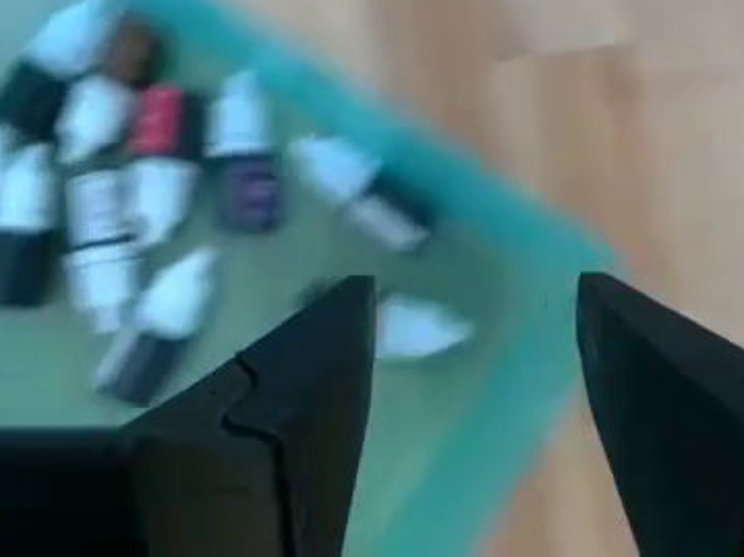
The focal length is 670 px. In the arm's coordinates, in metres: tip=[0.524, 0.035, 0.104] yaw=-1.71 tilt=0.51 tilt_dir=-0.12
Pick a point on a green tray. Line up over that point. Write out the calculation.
Green tray: at (523, 367)
Where the gripper would land: (456, 304)
Offset right in the image ≈ 0.021 m
Offset up in the image ≈ -0.020 m
Image right, in the arm's axes = (cos(yaw), sin(yaw)) = (cos(-1.71), sin(-1.71)) = (-0.139, -0.990)
Image up, in the arm's axes = (-sin(yaw), cos(yaw)) = (0.990, -0.139)
Move = offset right · image right + offset up · image up = 0.021 · (-0.139, -0.990) + (-0.020) · (0.990, -0.139) = (-0.023, -0.018) m
Target = tip + move = (0.524, 0.035) + (-0.023, -0.018) = (0.501, 0.017) m
Distance to move = √((-0.023)² + (-0.018)²) = 0.029 m
Lined up before the move (within 0.02 m)? 0.029 ≥ 0.02, so no
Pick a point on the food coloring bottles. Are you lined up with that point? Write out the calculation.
Food coloring bottles: at (104, 206)
Where the gripper would land: (456, 304)
Offset right in the image ≈ -0.103 m
Offset up in the image ≈ 0.028 m
Image right, in the arm's axes = (cos(yaw), sin(yaw)) = (cos(-1.71), sin(-1.71)) = (-0.139, -0.990)
Image up, in the arm's axes = (-sin(yaw), cos(yaw)) = (0.990, -0.139)
Move = offset right · image right + offset up · image up = -0.103 · (-0.139, -0.990) + 0.028 · (0.990, -0.139) = (0.042, 0.098) m
Target = tip + move = (0.524, 0.035) + (0.042, 0.098) = (0.566, 0.133) m
Distance to move = √(0.042² + 0.098²) = 0.107 m
Lined up (within 0.02 m)? 0.107 ≥ 0.02, so no
